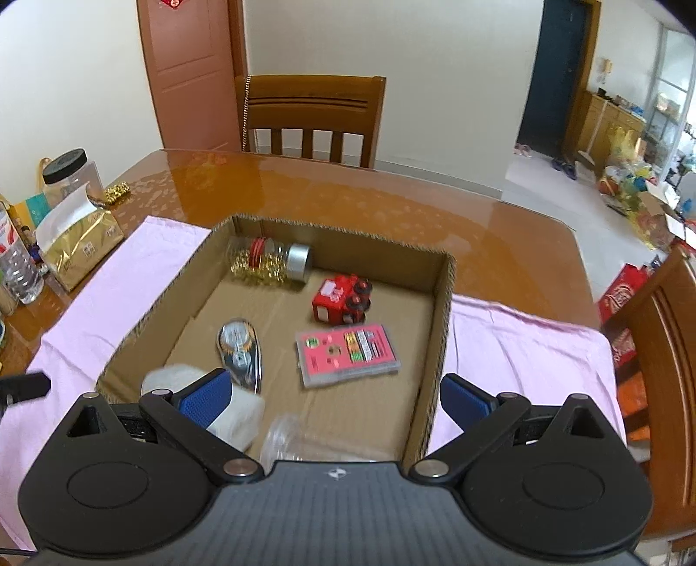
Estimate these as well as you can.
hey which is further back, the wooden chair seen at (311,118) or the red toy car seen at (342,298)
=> wooden chair
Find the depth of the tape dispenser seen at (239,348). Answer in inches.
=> 11.0
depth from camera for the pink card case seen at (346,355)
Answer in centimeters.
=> 27.9
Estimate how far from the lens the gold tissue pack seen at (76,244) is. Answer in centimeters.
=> 35.2
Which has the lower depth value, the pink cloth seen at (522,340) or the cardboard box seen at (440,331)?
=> cardboard box
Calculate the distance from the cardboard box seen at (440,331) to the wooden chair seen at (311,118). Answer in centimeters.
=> 67.6
